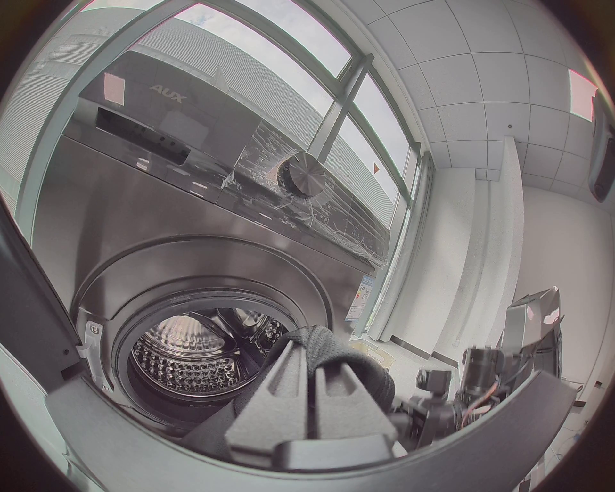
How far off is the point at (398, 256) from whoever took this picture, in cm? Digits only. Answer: 200.5
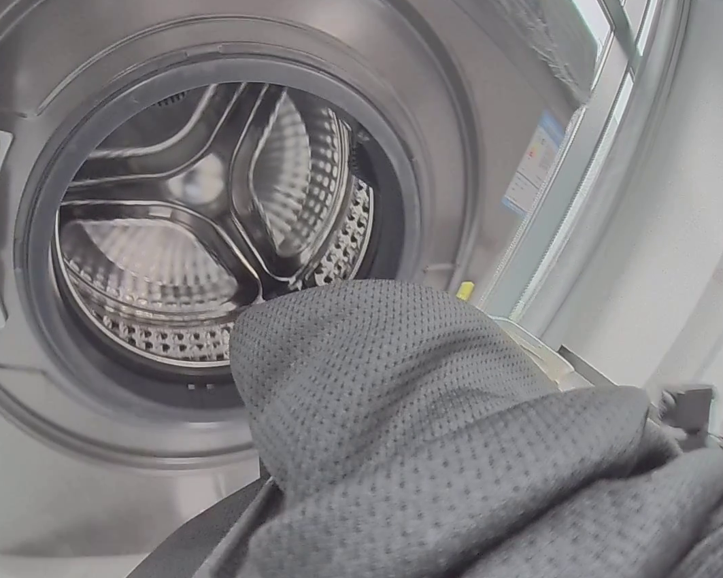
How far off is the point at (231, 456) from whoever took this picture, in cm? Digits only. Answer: 34.8
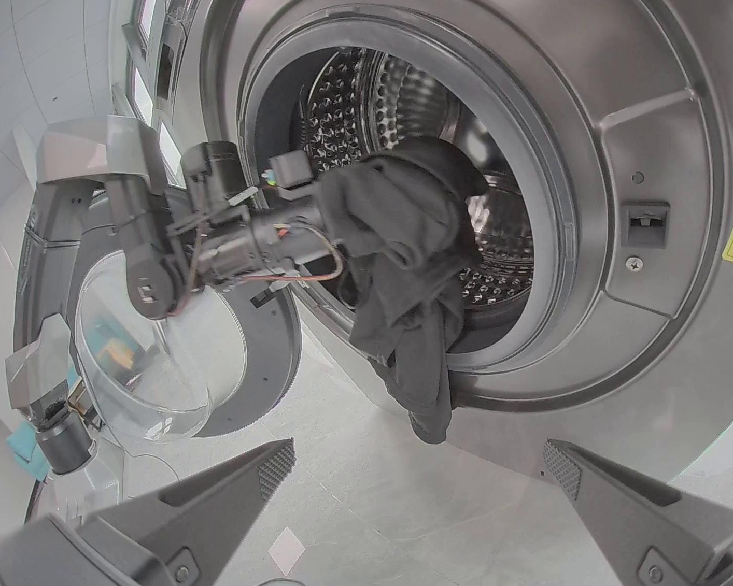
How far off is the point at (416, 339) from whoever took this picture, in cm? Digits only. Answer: 25.6
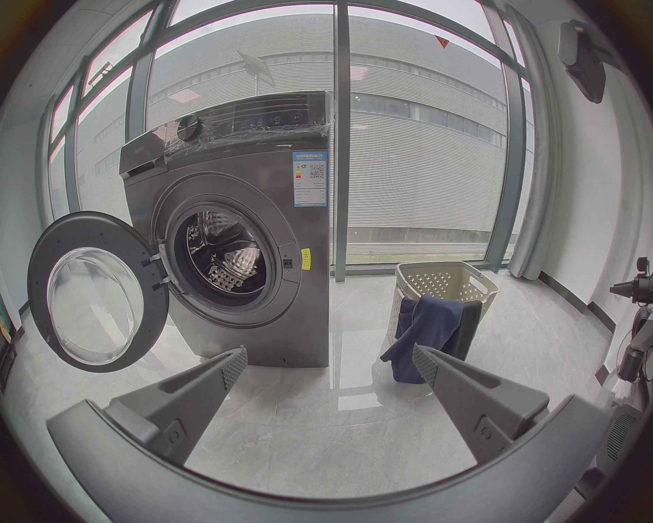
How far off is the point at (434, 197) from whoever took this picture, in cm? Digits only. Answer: 112.7
